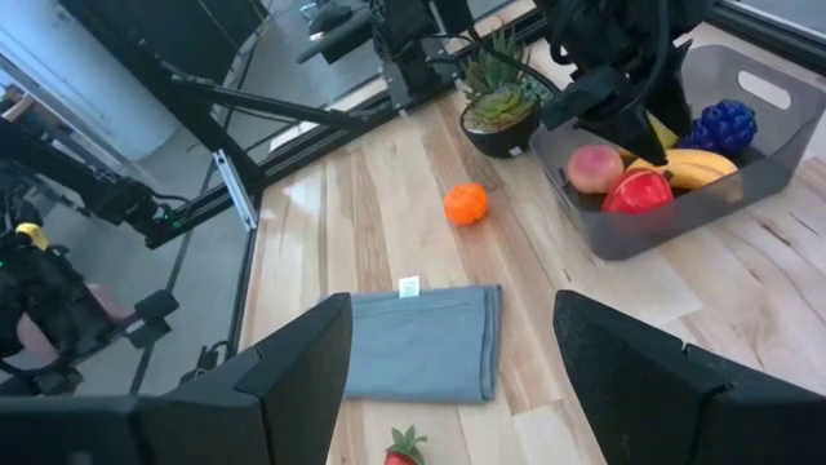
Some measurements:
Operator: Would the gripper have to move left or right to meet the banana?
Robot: Right.
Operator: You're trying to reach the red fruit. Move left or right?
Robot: Right.
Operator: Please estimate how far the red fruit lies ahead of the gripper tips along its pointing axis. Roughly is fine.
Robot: 10 inches.
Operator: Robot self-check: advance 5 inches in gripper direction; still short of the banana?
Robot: Yep.
